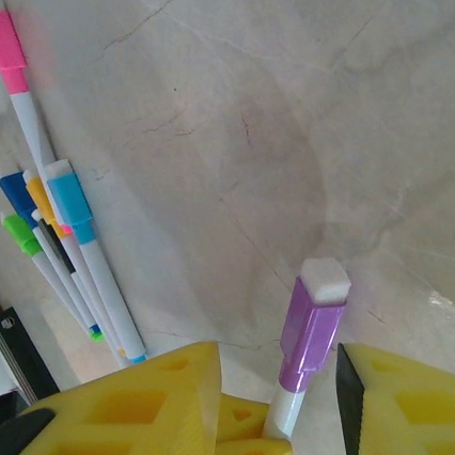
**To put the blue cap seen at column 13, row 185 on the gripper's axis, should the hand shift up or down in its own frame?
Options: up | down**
down

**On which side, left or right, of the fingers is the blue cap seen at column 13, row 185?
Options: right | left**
left

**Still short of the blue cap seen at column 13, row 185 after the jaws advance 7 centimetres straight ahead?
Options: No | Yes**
Yes

